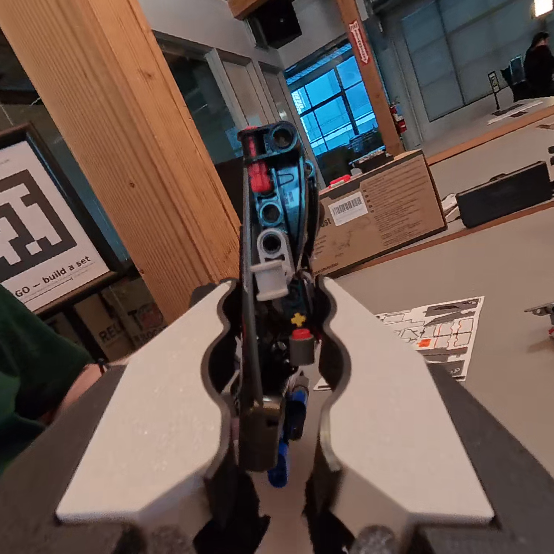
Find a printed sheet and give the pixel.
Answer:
[435, 329]

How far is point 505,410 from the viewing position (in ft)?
0.896

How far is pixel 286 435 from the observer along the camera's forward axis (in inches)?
5.45

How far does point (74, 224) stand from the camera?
76.1 cm

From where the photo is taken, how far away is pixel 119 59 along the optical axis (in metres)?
0.692

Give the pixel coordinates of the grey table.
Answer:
(497, 360)

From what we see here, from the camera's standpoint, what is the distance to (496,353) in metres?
0.338

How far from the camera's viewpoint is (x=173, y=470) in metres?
0.065

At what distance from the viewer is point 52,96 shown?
73.1 cm

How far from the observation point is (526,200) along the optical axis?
0.644 metres
